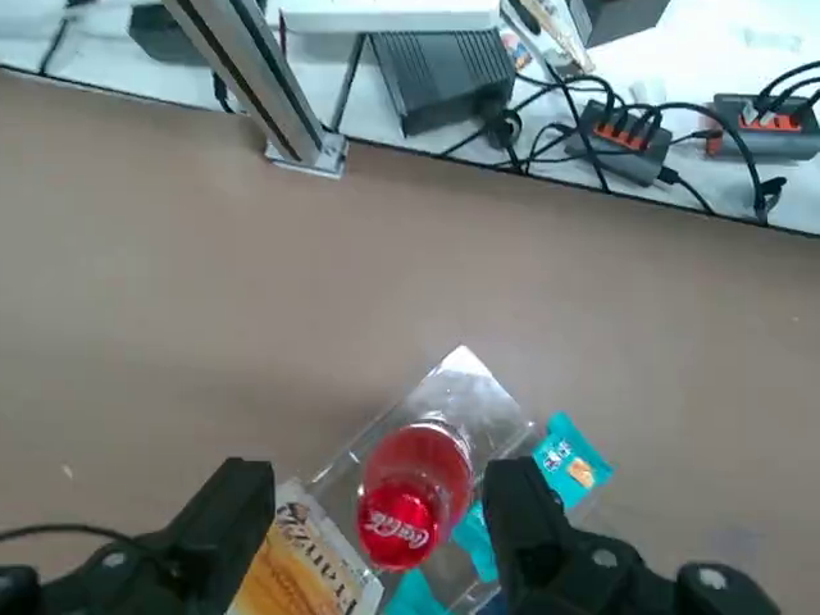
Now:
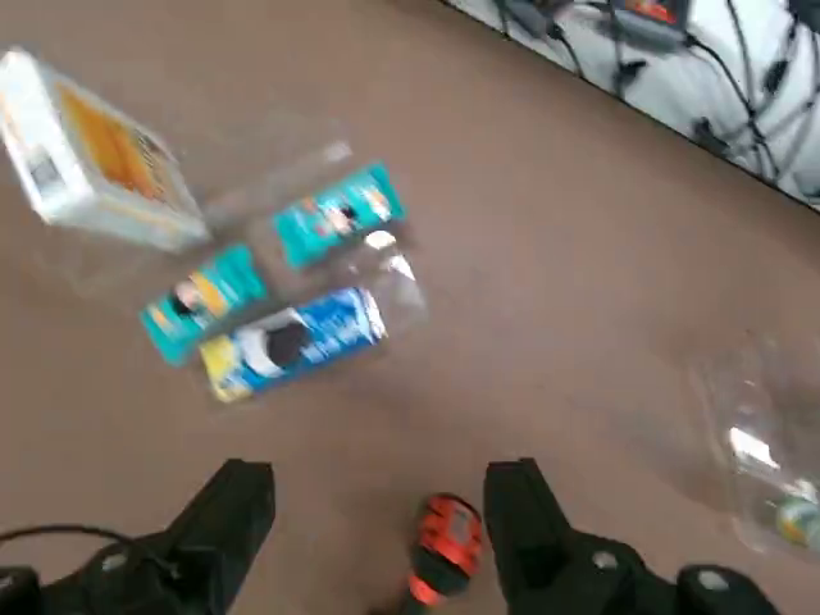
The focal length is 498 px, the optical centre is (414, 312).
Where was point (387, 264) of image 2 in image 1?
hidden
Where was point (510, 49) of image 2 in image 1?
[620, 205]
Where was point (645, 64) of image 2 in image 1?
[784, 181]
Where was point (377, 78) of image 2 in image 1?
[479, 279]
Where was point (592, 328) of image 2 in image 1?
out of view
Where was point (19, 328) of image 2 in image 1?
out of view
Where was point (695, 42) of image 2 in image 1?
out of view
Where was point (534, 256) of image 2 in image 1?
[736, 439]
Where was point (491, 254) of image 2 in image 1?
[682, 450]
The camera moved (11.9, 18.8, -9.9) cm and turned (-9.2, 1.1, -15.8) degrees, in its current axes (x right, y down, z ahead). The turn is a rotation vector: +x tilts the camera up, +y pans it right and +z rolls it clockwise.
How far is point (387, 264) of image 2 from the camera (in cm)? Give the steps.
Match in image 1: hidden, so can't triangulate
Estimated depth: about 59.6 cm
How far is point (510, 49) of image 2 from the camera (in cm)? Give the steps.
Match in image 1: (620, 205)
Lens distortion: small
Corrected for the turn = (620, 205) rotated by (9.2, -1.1, 15.8) degrees = (650, 182)
Disparity in x = 650 - 510 = 140 px
Pixels from centre = 650 - 414 = 236 px
Depth = (focal length * move right - pixels from centre * move ahead) / disparity = (498 * 11.9 - 236 * (-9.9)) / 140 = (5926.2 - (-2336.4)) / 140 = 8262.6 / 140 = 59.0 cm
